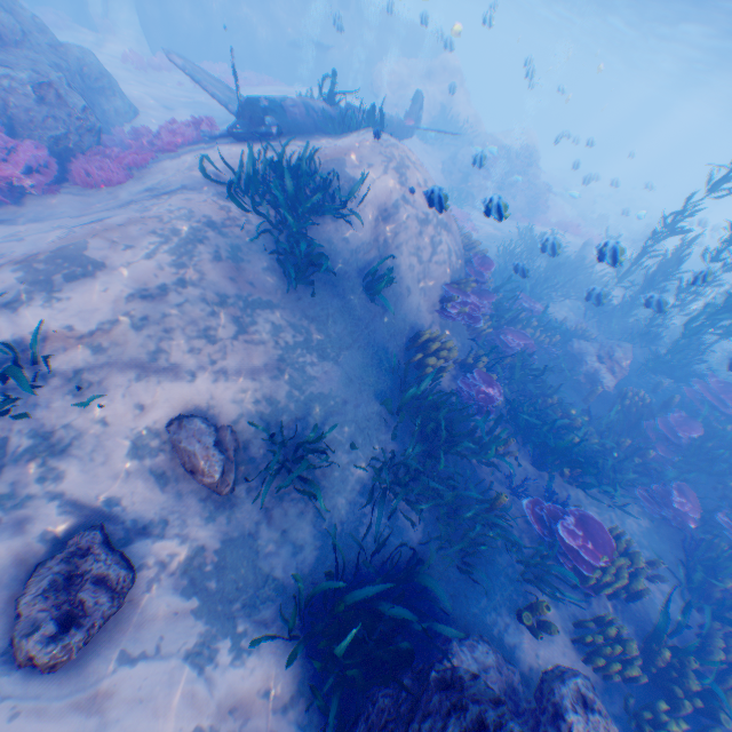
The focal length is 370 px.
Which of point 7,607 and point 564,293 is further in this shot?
point 564,293

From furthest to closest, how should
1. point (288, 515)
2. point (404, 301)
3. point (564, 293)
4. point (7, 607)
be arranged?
point (564, 293) → point (404, 301) → point (288, 515) → point (7, 607)

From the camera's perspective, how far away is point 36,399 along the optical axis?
15.9ft

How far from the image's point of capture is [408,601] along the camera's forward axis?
541 centimetres

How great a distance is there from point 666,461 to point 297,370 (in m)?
9.84

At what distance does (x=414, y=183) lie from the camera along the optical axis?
920cm

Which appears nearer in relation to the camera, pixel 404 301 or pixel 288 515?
pixel 288 515

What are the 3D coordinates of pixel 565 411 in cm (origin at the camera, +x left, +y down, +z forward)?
(-507, 115, 930)

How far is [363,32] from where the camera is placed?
26922 mm

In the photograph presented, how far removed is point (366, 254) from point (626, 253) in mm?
29255

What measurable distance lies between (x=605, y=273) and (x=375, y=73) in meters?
19.5

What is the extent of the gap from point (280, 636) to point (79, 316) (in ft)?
17.1

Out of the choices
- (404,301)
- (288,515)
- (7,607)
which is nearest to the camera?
(7,607)

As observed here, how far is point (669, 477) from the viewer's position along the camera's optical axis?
895cm

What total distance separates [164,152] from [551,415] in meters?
12.6

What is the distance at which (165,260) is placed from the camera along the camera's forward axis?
6184 mm

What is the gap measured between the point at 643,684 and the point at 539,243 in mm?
9762

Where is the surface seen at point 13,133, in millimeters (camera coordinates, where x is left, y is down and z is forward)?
(7954, -5246, 8250)

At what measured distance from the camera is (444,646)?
16.5 ft

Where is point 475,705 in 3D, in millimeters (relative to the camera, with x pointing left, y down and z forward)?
(-998, 3098, 3344)

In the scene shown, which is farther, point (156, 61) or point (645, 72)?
point (645, 72)

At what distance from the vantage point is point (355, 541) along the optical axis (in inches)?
226

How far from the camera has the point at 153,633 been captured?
415 centimetres
